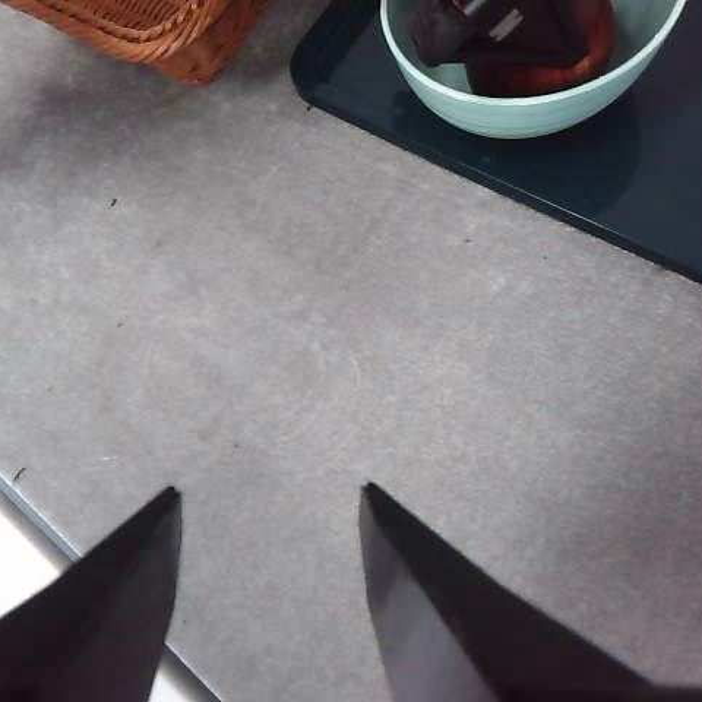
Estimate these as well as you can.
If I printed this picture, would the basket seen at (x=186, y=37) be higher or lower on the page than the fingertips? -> In the picture, the basket seen at (x=186, y=37) appears higher than the fingertips.
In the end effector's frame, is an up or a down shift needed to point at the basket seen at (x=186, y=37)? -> The gripper should go up.
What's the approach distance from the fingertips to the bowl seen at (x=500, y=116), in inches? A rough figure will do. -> 7 in along the approach axis.
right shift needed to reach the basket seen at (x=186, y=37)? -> no
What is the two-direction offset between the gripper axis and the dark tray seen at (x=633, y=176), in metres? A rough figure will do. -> You'd move 0.16 m right and 0.04 m up.
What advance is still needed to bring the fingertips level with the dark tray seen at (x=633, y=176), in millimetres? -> Close to 193 mm.
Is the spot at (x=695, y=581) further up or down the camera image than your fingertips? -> In the camera image, the spot at (x=695, y=581) appears further down.
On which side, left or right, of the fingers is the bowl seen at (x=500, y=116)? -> Going by the photo, right.
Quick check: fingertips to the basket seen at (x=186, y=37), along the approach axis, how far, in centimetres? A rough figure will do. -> Around 25 cm to go.
